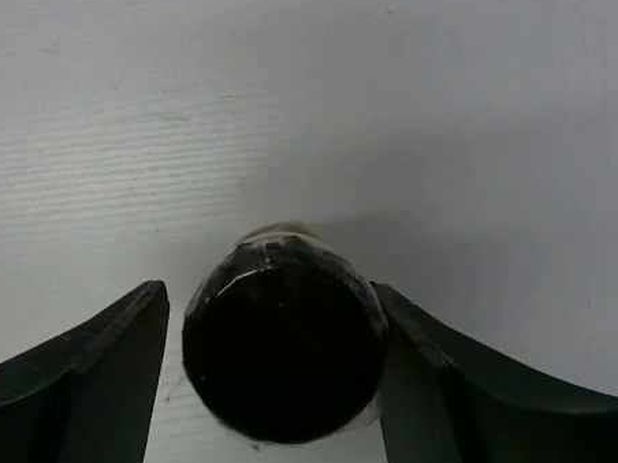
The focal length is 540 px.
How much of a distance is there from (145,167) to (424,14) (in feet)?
0.395

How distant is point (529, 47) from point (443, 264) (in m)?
0.089

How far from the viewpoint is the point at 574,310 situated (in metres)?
0.221

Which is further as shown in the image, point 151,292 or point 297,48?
point 297,48

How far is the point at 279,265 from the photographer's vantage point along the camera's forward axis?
0.106 meters

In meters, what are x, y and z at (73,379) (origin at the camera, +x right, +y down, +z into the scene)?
(-0.036, 0.022, 0.079)

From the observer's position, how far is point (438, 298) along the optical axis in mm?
215

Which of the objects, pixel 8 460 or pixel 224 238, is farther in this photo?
pixel 224 238

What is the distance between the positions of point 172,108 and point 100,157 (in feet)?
0.109

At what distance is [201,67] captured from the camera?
199 mm

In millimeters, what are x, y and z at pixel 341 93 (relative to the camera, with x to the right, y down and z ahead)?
(12, -52, 205)

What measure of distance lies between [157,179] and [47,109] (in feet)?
0.162

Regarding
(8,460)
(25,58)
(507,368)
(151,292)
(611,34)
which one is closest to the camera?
(8,460)

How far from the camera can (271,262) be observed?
0.350 ft

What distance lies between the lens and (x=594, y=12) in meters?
0.211

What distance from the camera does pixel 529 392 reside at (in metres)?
0.076

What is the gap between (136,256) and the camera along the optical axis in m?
0.202

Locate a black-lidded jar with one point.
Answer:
[285, 351]
